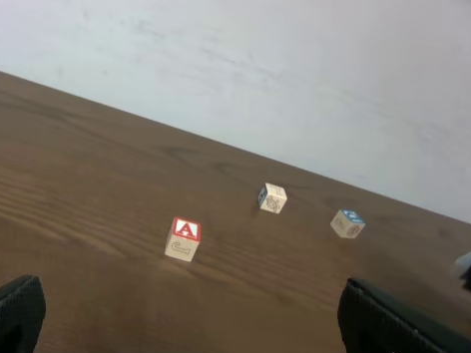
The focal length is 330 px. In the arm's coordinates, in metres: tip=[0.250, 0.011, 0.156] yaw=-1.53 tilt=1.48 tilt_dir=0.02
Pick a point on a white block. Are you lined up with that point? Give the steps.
White block: pixel (272, 197)
Going straight down, the gripper lands: below the image
Error right in the image ≈ 0.166 m
Error up in the image ≈ 0.314 m
Image right, in the arm's axes = (cos(yaw), sin(yaw)) = (cos(-1.53), sin(-1.53)) = (0.041, -0.999)
Image up, in the arm's axes = (-sin(yaw), cos(yaw)) = (0.999, 0.041)
Move = error right × image right + error up × image up = 0.166 × (0.041, -0.999) + 0.314 × (0.999, 0.041) = (0.320, -0.153) m
Target = tip + move = (0.250, 0.011) + (0.320, -0.153) = (0.570, -0.142) m
Distance to move = √(0.320² + (-0.153)²) = 0.355 m
Lined up (within 0.02 m)? 0.355 ≥ 0.02, so no
